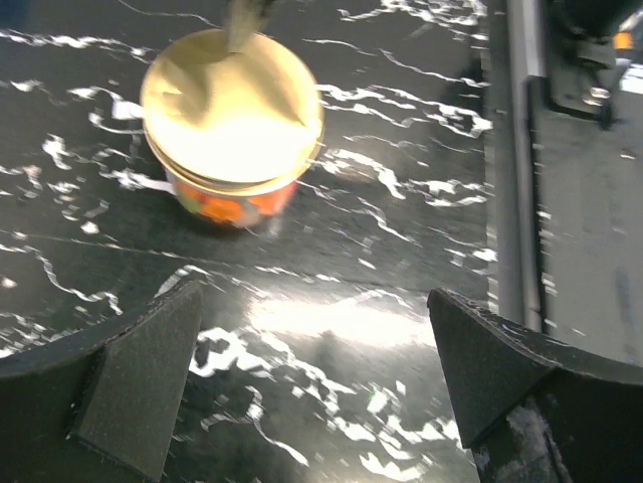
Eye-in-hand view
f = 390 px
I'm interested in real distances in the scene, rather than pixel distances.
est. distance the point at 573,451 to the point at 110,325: 3.8 inches.
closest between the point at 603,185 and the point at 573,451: The point at 573,451.
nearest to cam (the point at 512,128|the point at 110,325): The point at 110,325.
